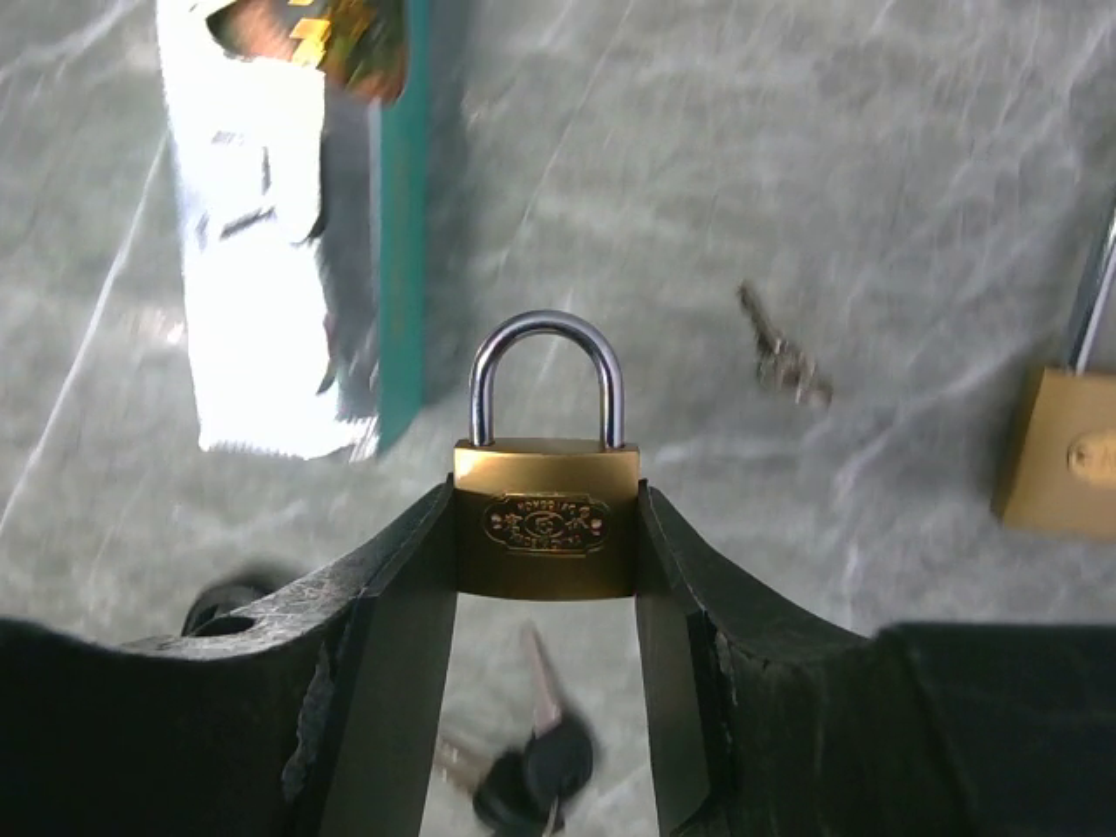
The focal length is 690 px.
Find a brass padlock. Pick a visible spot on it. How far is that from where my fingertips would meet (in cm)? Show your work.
Where the fingertips would meet: pixel (546, 500), depth: about 14.9 cm
Brass padlock: pixel (544, 506), depth: about 13.3 cm
Forward = object depth - fingertip depth = 13.3 - 14.9 = -1.6 cm
Right of the fingertips: about 0.0 cm
Down from the fingertips: about -0.1 cm
Distance = sqrt(forward^2 + right^2 + down^2) = sqrt((-1.6)^2 + 0.0^2 + (-0.1)^2) = 1.6 cm
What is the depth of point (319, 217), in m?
0.149
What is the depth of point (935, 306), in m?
0.183
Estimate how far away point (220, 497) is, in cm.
22.5
